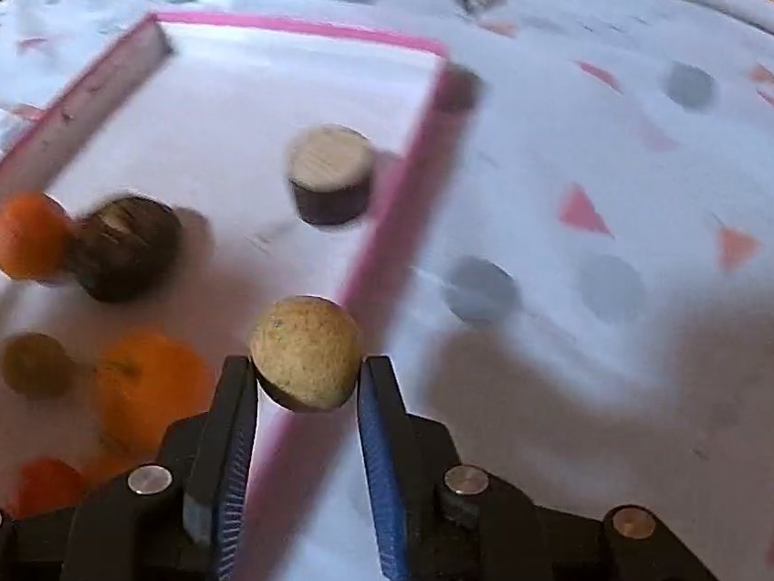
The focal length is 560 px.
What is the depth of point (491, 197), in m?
0.235
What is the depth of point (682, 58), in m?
0.283
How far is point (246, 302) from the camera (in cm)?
21.7
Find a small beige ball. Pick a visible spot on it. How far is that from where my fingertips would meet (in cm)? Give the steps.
Where the fingertips would meet: at (309, 375), depth ~ 12.9 cm
Small beige ball: at (305, 344), depth ~ 11.4 cm
Ahead = object depth - fingertip depth = 11.4 - 12.9 = -1.5 cm
Right of the fingertips ~ -0.1 cm
Down from the fingertips ~ -1.1 cm
Distance = sqrt(ahead**2 + right**2 + down**2) = sqrt((-1.5)**2 + (-0.1)**2 + (-1.1)**2) = 1.9 cm
